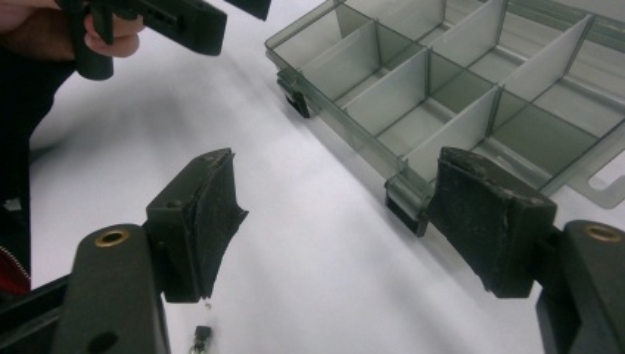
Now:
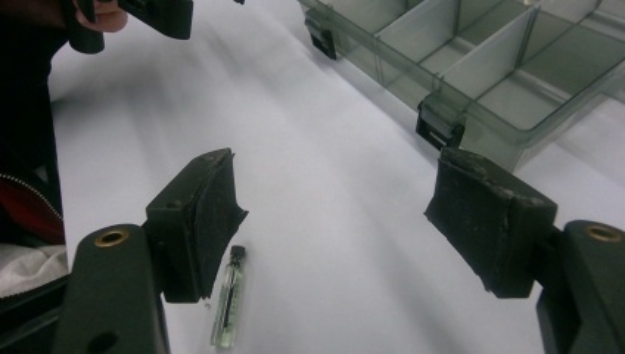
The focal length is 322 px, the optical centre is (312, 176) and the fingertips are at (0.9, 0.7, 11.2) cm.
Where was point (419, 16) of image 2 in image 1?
[387, 86]
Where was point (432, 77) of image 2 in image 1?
[396, 159]
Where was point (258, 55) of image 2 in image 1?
[236, 107]
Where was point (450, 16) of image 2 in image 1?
[421, 81]
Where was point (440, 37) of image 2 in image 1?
[412, 99]
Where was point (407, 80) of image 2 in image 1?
[374, 154]
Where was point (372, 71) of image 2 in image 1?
[343, 134]
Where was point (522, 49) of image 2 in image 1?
[491, 119]
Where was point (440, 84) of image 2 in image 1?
[404, 167]
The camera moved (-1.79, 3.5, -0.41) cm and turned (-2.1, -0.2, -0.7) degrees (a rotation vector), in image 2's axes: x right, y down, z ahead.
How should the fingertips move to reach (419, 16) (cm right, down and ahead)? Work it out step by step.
In image 1: (387, 86)
Lens distortion: small
Corrected for the turn = (387, 86) rotated by (2.1, 0.2, 0.7) degrees = (390, 74)
Disparity in y = 74 - 16 = 58 px
Pixels from centre = 74 - 176 = -102 px
Depth = (focal length · move down - pixels from centre · move ahead) / disparity = (322 · 3.5 - (-102) · (-0.41)) / 58 = (1127 - 41.82) / 58 = 1085.18 / 58 = 18.7 cm
Right of the camera = (x - centre x) · depth / focal length = (419 - 312) · 18.7 / 322 = 6.2 cm
Down from the camera = (y - centre y) · depth / focal length = (16 - 176) · 18.7 / 322 = -9.3 cm
Offset = (right, down, depth) - fingertips = (6.2, -9.3, 18.7) - (0.9, 0.7, 11.2) = (5.3, -10.0, 7.5) cm
Between the fingers? no
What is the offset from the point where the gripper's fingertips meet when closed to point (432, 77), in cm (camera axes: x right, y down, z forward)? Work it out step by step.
In image 1: (396, 159)
Lens distortion: small
Corrected for the turn = (396, 159) rotated by (2.1, 0.2, 0.7) degrees = (398, 148)
Disparity in y = 148 - 77 = 71 px
Pixels from centre = 148 - 176 = -28 px
Depth = (focal length · move down - pixels from centre · move ahead) / disparity = (322 · 3.5 - (-28) · (-0.41)) / 71 = (1127 - 11.48) / 71 = 1115.52 / 71 = 15.7 cm
Right of the camera = (x - centre x) · depth / focal length = (432 - 312) · 15.7 / 322 = 5.9 cm
Down from the camera = (y - centre y) · depth / focal length = (77 - 176) · 15.7 / 322 = -4.8 cm
Offset = (right, down, depth) - fingertips = (5.9, -4.8, 15.7) - (0.9, 0.7, 11.2) = (5.0, -5.5, 4.5) cm
Between the fingers? no
